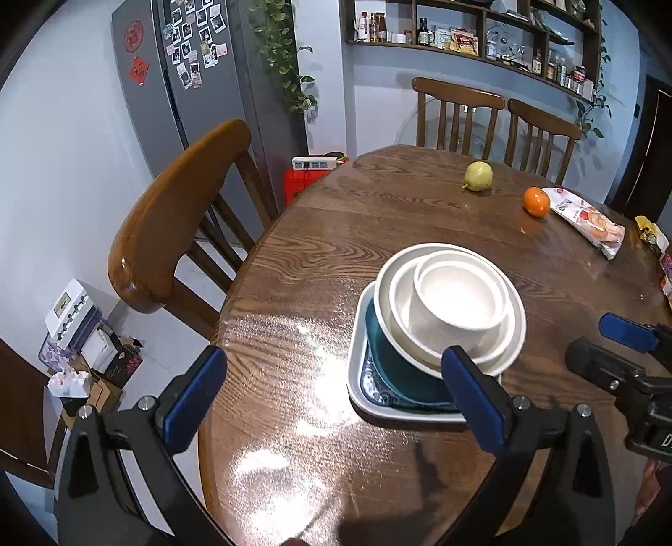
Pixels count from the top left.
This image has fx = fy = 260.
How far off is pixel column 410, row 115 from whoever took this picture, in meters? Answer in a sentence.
Relative to the camera, pixel column 410, row 115 sits at a depth of 1.157 m.

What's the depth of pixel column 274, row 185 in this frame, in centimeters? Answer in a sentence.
From the viewpoint of this photo, pixel column 274, row 185 is 118.8 cm away.

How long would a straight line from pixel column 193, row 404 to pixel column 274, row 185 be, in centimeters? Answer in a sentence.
distance from pixel column 193, row 404 to pixel column 274, row 185 is roughly 124.5 cm

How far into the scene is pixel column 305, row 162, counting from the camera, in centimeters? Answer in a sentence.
In this image, the depth of pixel column 305, row 162 is roughly 113.3 cm.

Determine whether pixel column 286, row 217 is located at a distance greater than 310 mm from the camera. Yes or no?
yes

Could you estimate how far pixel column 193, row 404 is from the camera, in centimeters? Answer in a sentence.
The depth of pixel column 193, row 404 is 7.3 cm.

